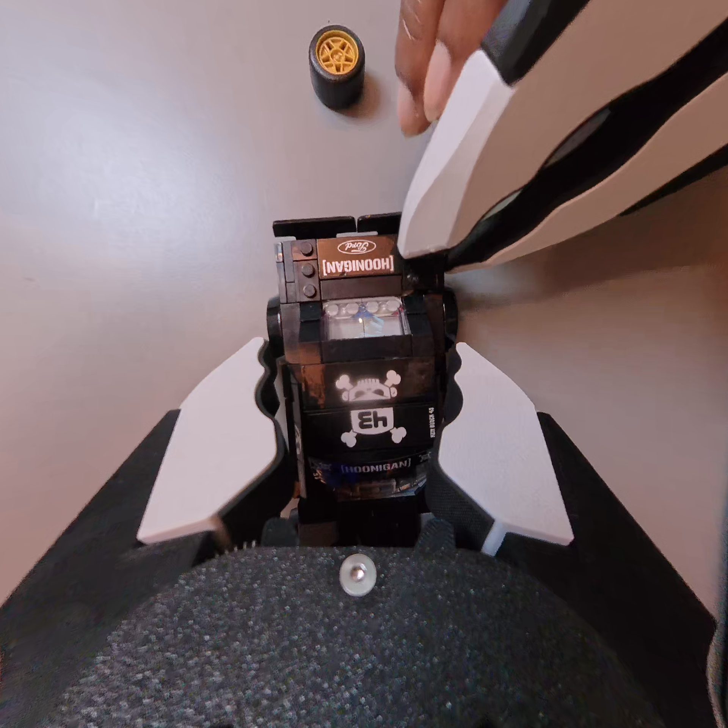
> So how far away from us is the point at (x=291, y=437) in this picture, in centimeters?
approximately 12 cm
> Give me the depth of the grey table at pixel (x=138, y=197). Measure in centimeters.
approximately 14 cm
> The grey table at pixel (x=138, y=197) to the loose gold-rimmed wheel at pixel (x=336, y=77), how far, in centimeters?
approximately 10 cm
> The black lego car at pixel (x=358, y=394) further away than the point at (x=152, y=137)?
no
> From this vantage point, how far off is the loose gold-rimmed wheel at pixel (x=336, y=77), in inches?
approximately 5 in
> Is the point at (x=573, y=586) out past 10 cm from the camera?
no
